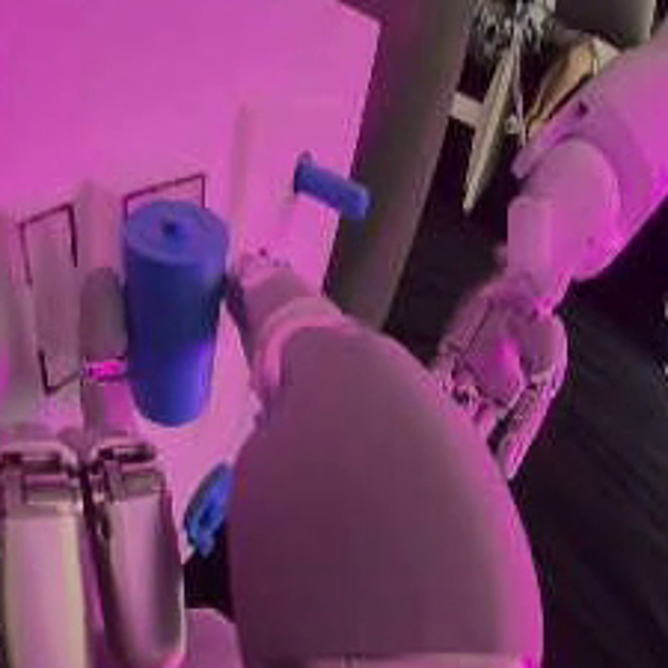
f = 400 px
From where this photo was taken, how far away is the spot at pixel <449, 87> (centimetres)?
57.5 cm
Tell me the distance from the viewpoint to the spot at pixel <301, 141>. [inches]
9.3 in
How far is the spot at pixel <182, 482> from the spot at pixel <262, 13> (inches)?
9.6 in
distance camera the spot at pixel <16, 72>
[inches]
3.1 in
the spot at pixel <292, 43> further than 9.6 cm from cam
yes
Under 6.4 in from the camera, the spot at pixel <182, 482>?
no
